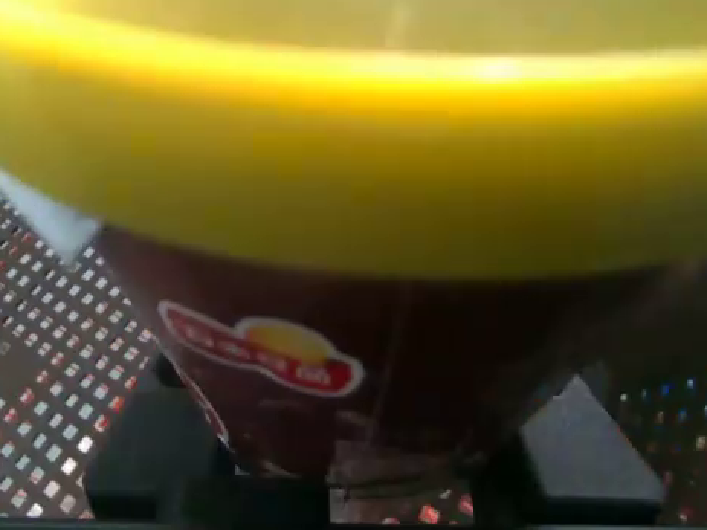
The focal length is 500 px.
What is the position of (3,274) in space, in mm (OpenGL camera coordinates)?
(-193, -5, -263)

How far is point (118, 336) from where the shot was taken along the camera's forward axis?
24.4 cm

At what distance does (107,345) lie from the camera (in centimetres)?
24.3

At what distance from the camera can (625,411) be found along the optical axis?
208mm

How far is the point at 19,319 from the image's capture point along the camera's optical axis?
252 mm

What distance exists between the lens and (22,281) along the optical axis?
260mm

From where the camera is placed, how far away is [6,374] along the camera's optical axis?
0.24 metres

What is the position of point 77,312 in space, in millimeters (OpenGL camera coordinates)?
(-143, -25, -251)

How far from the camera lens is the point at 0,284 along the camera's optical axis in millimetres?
261

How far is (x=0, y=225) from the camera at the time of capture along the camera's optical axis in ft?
0.90

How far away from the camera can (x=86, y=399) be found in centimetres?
24.0
